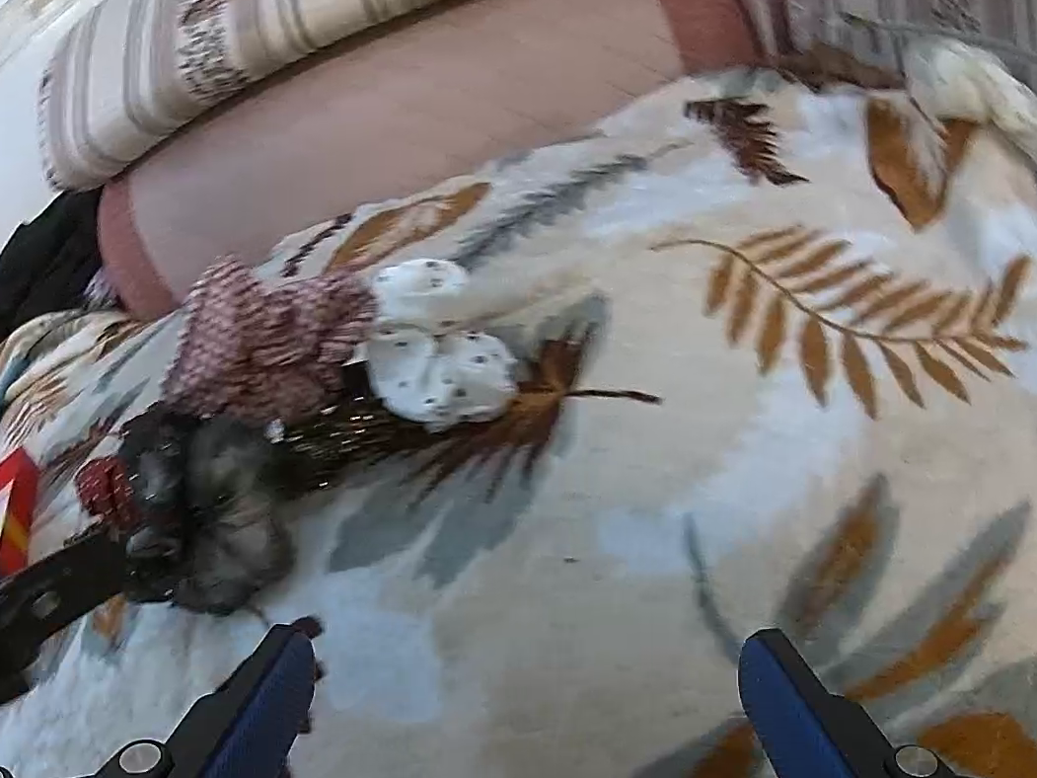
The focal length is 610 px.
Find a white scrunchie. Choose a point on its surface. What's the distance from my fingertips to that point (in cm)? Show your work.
Where the fingertips would meet: pixel (531, 635), depth ≈ 12.9 cm
White scrunchie: pixel (435, 371), depth ≈ 24.3 cm
Ahead = object depth - fingertip depth = 24.3 - 12.9 = 11.4 cm
Right of the fingertips ≈ -3.8 cm
Down from the fingertips ≈ -7.6 cm
Distance = sqrt(ahead^2 + right^2 + down^2) = sqrt(11.4^2 + (-3.8)^2 + (-7.6)^2) = 14.2 cm
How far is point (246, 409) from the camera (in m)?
0.222
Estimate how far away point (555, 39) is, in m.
0.495
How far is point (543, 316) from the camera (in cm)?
29.8
